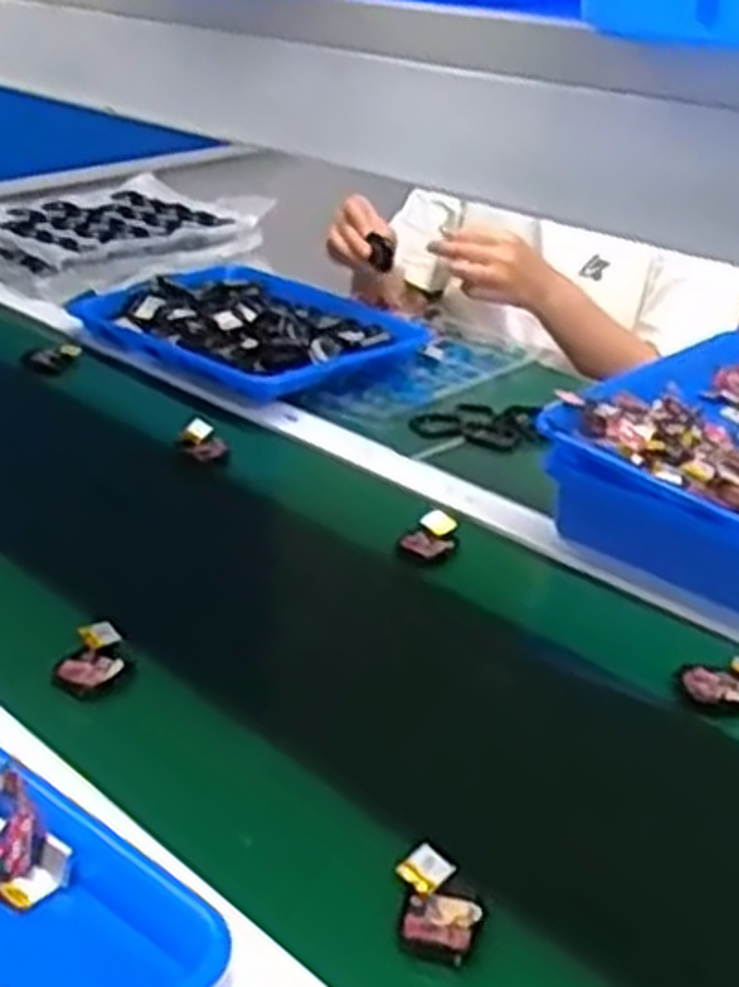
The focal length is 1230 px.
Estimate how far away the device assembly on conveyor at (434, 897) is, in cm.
58.7
